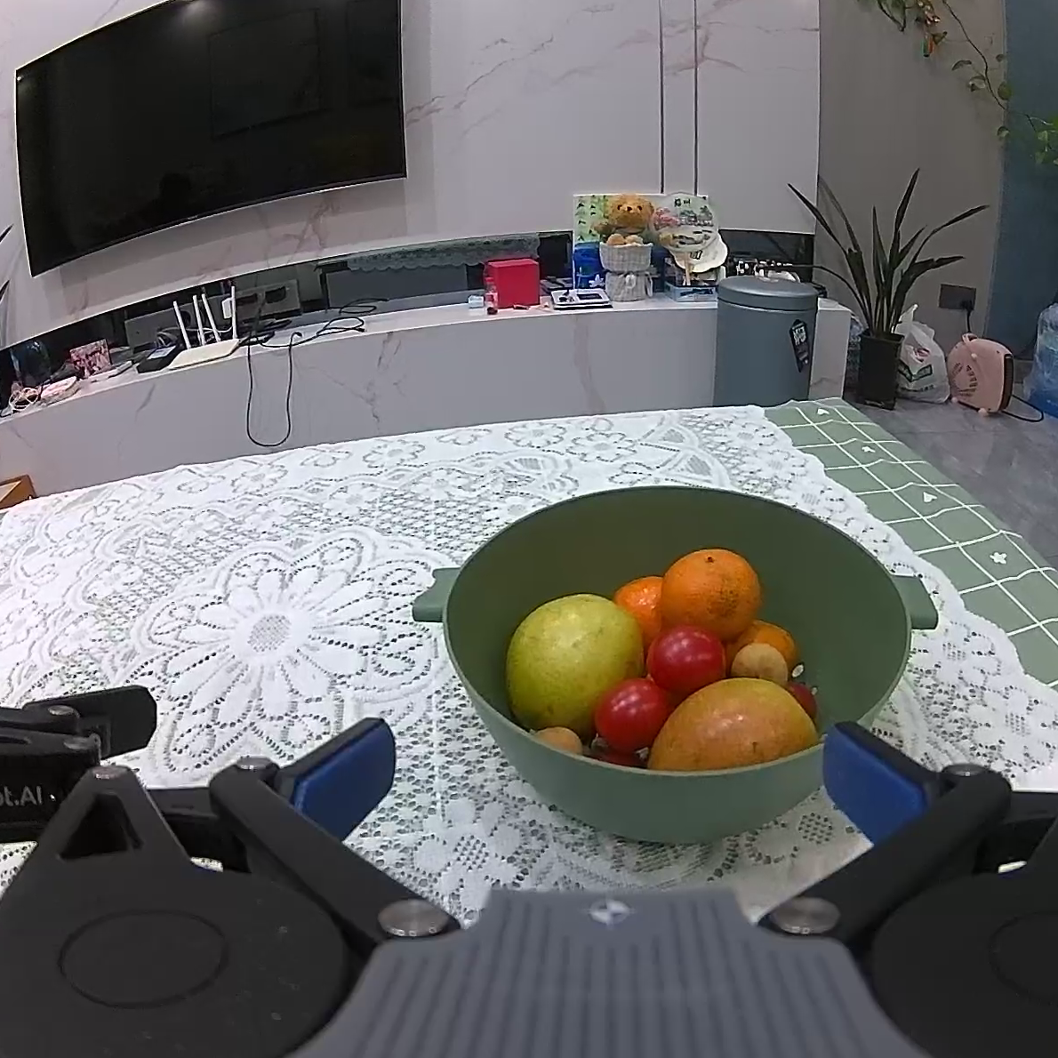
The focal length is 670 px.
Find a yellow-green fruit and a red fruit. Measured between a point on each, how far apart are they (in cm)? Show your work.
Yellow-green fruit: at (579, 645), depth ≈ 28.9 cm
Red fruit: at (688, 657), depth ≈ 27.5 cm
Difference in the image plane ≈ 4.6 cm
Depth difference = 28.9 - 27.5 = 1.4 cm
Total distance = √(difference in the image plane² + depth difference²) = √(4.6² + 1.4²) = 4.8 cm
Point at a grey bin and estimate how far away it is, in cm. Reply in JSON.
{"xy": [766, 319], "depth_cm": 145.6}
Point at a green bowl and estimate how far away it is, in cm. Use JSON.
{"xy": [851, 616], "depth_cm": 30.7}
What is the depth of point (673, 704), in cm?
27.6
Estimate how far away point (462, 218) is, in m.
1.627
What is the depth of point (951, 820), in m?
0.073
